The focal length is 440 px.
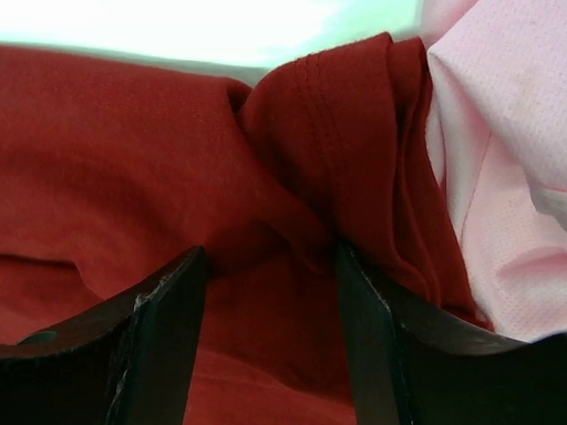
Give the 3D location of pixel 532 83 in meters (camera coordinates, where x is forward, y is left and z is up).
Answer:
(0.103, -0.060, 0.031)

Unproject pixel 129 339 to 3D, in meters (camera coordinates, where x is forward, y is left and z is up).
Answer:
(0.077, 0.027, -0.022)

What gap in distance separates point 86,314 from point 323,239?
72 mm

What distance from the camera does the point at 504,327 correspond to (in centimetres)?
13.4

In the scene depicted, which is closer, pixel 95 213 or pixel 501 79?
pixel 501 79

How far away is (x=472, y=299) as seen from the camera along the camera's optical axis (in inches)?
5.33

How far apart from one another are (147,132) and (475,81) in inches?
3.85

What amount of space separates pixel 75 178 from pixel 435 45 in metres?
0.122

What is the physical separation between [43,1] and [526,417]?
16.9cm

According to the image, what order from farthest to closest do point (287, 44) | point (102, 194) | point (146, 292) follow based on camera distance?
point (102, 194), point (287, 44), point (146, 292)

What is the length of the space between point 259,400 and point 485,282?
0.094 m

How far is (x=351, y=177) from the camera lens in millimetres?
126

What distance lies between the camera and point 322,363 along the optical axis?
15.0 centimetres

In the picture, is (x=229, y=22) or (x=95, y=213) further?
(x=95, y=213)

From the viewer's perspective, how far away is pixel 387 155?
0.122 meters

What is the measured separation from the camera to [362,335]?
0.098m

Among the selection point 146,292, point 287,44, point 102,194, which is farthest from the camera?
point 102,194

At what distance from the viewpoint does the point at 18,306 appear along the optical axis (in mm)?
172

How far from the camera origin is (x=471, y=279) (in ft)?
0.444

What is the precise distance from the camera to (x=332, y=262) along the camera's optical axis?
141mm

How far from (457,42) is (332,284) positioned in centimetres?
8.2

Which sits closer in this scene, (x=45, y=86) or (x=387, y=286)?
(x=387, y=286)

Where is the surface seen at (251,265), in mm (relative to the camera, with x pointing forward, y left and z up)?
(148, 11, -18)
